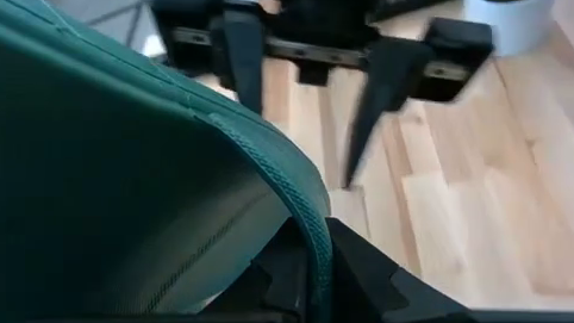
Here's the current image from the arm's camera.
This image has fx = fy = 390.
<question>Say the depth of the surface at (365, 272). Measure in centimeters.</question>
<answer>7.2</answer>
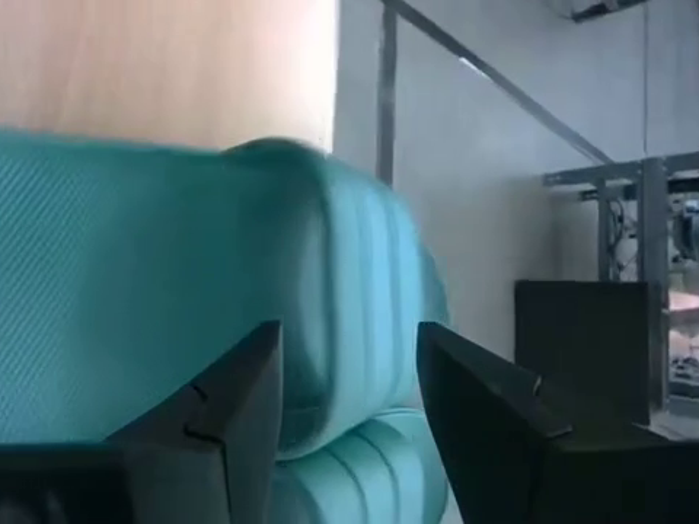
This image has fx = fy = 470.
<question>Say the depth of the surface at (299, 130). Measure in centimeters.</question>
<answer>21.6</answer>
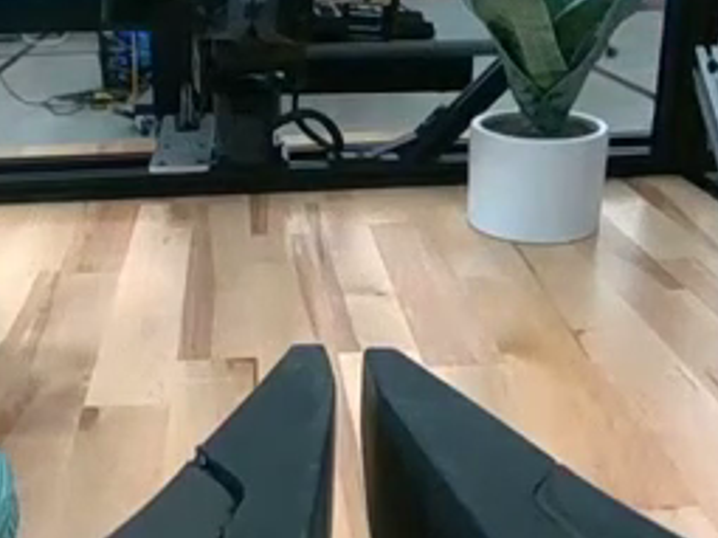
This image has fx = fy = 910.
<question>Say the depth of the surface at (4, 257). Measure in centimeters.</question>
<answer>60.4</answer>
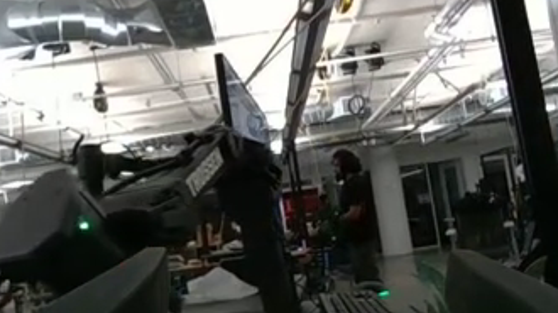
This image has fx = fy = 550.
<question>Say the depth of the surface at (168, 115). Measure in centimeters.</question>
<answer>569.2</answer>
